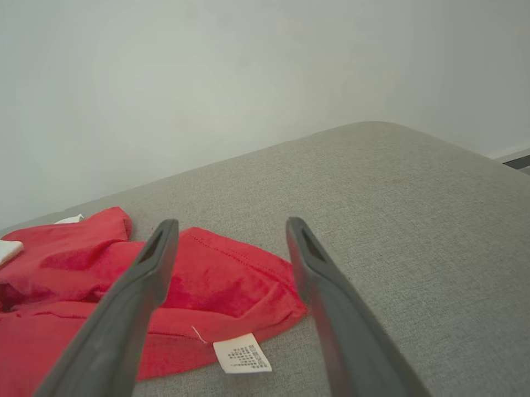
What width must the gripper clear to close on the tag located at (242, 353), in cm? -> 2.8 centimeters
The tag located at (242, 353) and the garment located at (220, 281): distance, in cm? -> 5.5 centimeters
